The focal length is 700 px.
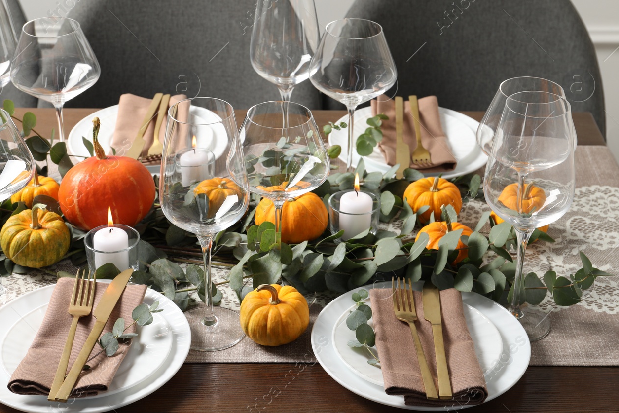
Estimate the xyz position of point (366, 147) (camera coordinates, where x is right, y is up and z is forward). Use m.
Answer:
(0.10, 0.11, 1.28)

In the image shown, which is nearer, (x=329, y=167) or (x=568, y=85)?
(x=329, y=167)

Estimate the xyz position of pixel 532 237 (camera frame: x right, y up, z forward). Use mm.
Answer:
(343, -47, 1098)

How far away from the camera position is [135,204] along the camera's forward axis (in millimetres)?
1033

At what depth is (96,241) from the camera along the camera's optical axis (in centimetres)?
94

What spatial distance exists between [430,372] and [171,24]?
1349mm

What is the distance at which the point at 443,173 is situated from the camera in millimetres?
1254

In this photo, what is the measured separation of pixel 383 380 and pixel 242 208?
252mm

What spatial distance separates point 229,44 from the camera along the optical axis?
73.1 inches

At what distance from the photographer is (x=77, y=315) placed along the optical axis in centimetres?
85

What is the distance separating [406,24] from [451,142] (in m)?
0.59

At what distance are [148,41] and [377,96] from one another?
2.65ft

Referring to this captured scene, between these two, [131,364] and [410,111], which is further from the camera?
[410,111]

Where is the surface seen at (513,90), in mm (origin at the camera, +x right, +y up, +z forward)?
(312, 178, 1085)

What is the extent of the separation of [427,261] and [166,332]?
359 mm

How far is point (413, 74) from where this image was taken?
1.87 meters

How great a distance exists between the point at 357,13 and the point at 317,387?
1200mm

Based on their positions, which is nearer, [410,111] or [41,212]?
[41,212]

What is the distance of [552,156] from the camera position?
84cm

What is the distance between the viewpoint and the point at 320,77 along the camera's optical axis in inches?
46.5

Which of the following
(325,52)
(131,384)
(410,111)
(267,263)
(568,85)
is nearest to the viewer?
(131,384)

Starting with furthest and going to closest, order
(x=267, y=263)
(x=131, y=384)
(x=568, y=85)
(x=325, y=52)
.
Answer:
1. (x=568, y=85)
2. (x=325, y=52)
3. (x=267, y=263)
4. (x=131, y=384)

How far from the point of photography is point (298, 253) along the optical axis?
0.96 metres
